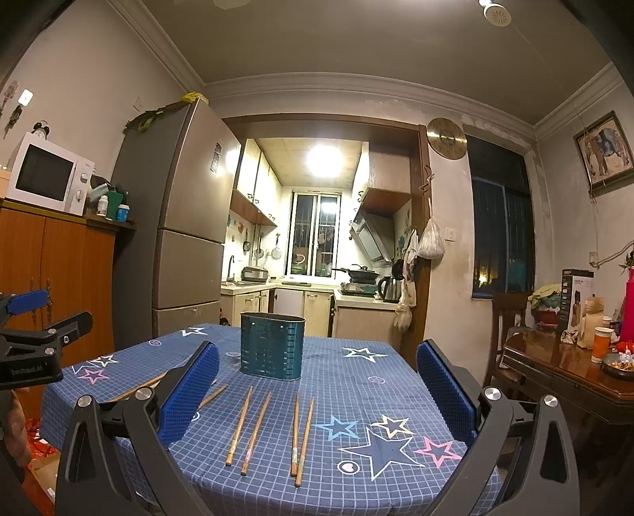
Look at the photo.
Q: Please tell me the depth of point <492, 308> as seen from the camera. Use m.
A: 1.42
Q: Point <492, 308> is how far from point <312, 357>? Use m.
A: 1.49
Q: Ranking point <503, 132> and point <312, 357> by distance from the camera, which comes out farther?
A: point <503, 132>
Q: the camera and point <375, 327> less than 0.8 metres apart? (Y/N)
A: N
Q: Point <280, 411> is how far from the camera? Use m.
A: 0.37
